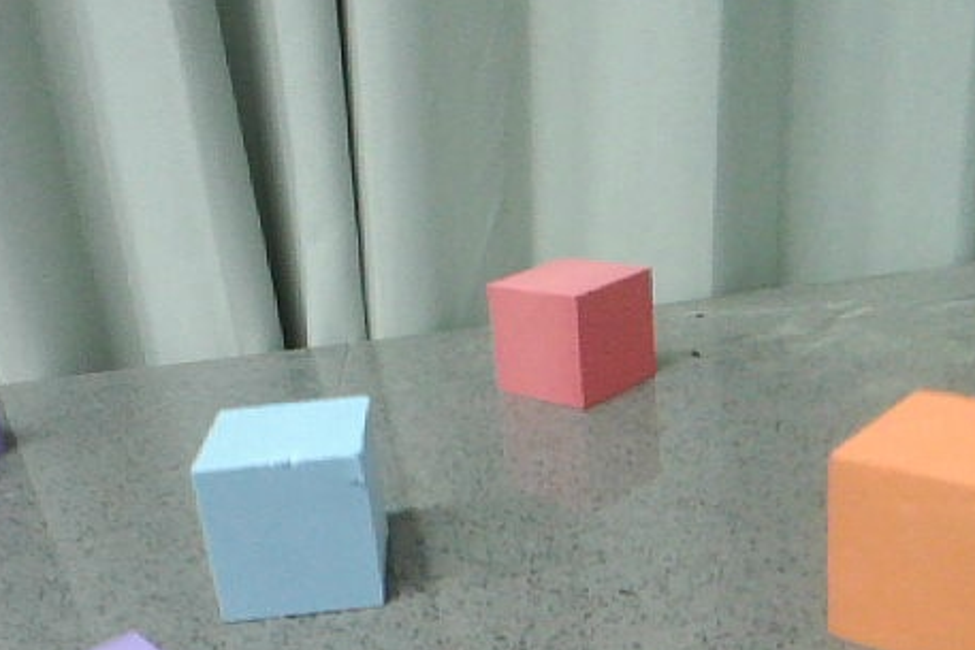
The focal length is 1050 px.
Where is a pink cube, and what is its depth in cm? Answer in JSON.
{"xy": [572, 322], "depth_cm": 51.8}
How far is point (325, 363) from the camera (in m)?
0.664
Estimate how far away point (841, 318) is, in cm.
62.1
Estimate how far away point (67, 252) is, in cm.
70.3
